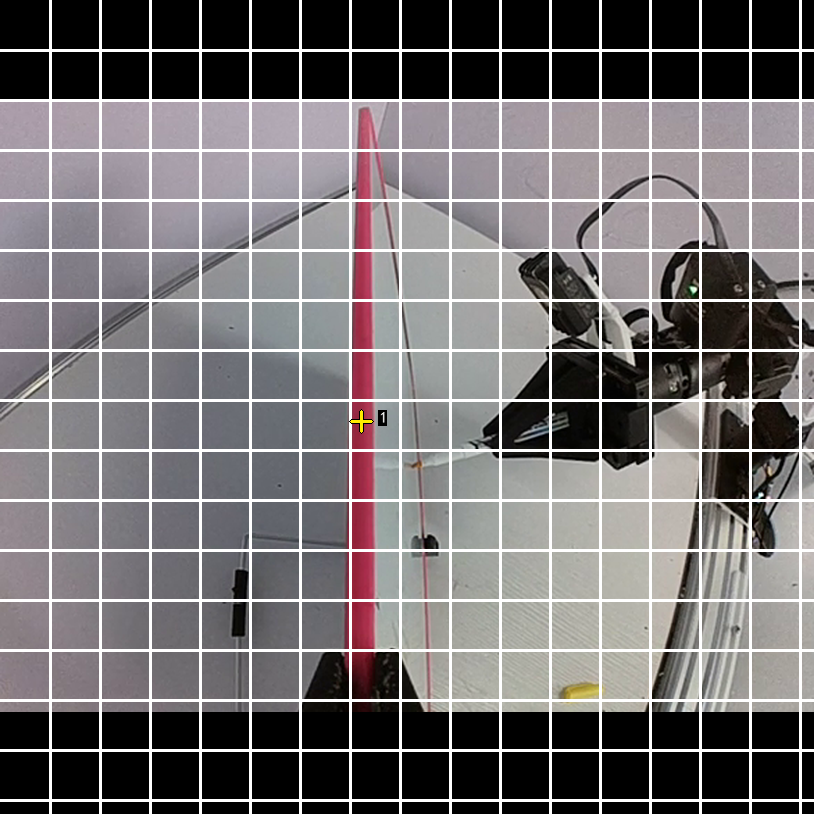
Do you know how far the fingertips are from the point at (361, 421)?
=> 2.2 inches
